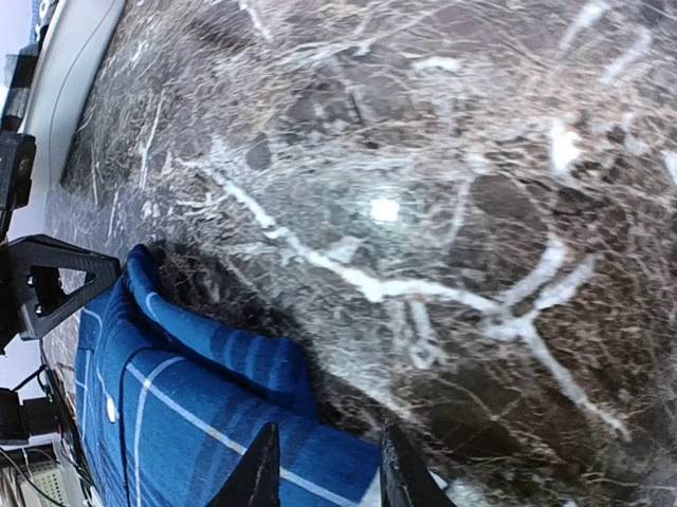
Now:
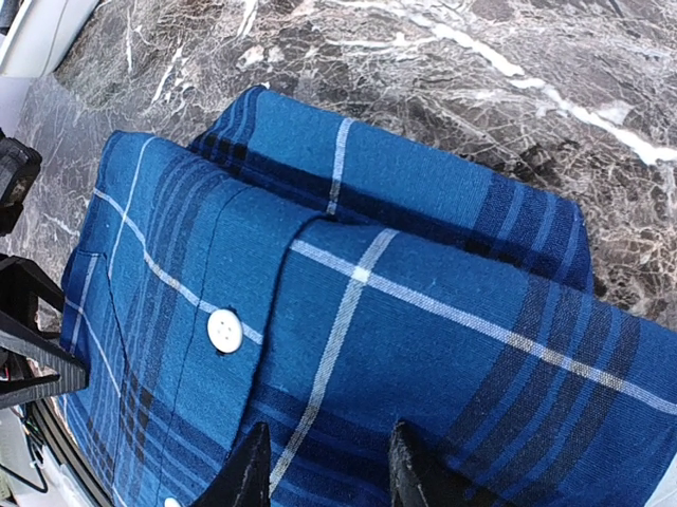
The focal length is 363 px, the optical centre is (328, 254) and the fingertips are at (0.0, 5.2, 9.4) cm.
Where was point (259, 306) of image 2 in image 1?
[117, 398]
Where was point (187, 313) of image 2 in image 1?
[104, 397]
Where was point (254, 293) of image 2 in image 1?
[115, 390]
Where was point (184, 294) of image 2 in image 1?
[103, 386]
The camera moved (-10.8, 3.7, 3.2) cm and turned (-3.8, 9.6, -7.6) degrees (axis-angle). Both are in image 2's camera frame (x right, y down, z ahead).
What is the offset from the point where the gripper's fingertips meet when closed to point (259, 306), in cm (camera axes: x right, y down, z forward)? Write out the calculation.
Same point in image 1: (117, 398)
Lens distortion: too large to triangulate
Estimated depth ~ 9.3 cm
Right of the camera = (x - centre x) * depth / focal length = (259 - 328) * 9.3 / 363 = -1.8 cm
Down from the camera = (y - centre y) * depth / focal length = (306 - 254) * 9.3 / 363 = 1.3 cm
Offset = (right, down, depth) - fingertips = (-1.8, 1.3, 9.3) - (0.0, 5.2, 9.4) = (-1.8, -3.9, -0.1) cm
Would closing now pinch that exact spot? no
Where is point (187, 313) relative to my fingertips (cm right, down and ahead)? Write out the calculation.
Same point in image 1: (104, 397)
Lens distortion: too large to triangulate
Estimated depth ~ 10.6 cm
Right of the camera ~ -4.4 cm
Down from the camera ~ 1.8 cm
Offset = (right, down, depth) - fingertips = (-4.4, 1.8, 10.6) - (0.0, 5.2, 9.4) = (-4.4, -3.4, 1.2) cm
Would closing now pinch that exact spot? no
